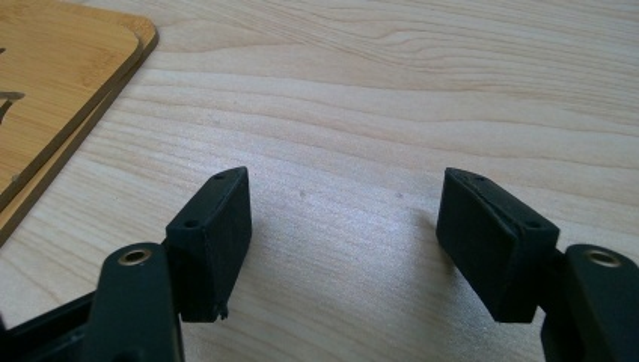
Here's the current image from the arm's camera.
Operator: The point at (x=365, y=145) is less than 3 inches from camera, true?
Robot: no
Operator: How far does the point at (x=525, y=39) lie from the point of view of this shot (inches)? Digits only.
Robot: 6.1
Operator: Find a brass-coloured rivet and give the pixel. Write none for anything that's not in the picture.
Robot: (x=134, y=257)
